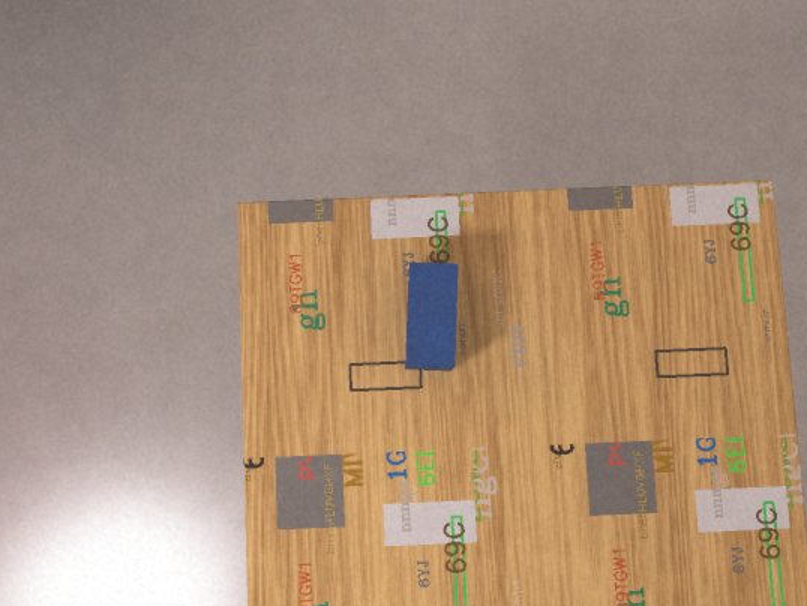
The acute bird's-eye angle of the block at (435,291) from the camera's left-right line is 88 degrees.
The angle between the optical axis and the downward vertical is 9 degrees.
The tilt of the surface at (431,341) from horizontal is 0 degrees.
